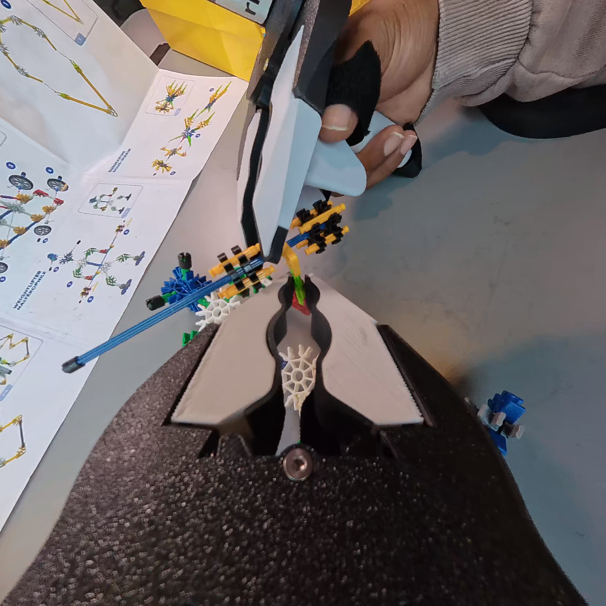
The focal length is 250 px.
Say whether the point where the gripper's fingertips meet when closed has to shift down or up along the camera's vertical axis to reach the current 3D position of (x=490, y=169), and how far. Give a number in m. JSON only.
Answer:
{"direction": "up", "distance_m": 0.093}

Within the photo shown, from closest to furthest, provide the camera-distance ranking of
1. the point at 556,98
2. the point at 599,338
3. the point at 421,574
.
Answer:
the point at 421,574, the point at 599,338, the point at 556,98

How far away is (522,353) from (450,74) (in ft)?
0.615

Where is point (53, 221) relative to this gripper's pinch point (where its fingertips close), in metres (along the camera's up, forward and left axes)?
(0.080, 0.142, 0.290)

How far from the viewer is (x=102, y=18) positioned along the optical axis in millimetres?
306

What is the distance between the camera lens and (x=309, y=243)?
144 millimetres

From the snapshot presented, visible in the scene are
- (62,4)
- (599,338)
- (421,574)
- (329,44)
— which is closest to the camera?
(421,574)

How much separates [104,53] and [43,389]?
1.277 feet

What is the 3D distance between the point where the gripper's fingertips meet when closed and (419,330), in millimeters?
86

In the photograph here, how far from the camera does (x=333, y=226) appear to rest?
14.0 cm

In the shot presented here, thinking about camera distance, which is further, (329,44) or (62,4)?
(62,4)

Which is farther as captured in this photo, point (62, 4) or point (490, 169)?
point (62, 4)

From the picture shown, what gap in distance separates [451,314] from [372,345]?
0.365 feet

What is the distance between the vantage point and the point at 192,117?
326mm

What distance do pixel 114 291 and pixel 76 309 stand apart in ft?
0.132

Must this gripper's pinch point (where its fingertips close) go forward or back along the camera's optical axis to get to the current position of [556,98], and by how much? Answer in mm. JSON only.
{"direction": "forward", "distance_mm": 47}

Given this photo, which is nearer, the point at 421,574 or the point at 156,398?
the point at 421,574

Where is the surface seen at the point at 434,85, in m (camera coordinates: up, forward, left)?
(0.149, 0.174, -0.090)

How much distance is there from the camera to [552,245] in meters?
0.172

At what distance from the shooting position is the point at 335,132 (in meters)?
0.120

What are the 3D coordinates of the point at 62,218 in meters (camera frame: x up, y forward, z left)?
(0.098, 0.295, 0.280)

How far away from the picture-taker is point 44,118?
28.2cm

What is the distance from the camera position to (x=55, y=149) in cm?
29.4

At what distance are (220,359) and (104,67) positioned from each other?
441mm

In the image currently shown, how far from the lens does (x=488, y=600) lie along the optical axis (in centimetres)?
3.7

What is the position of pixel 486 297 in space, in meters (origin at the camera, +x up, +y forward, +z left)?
(0.004, 0.169, -0.122)

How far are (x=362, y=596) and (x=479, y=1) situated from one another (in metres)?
0.263
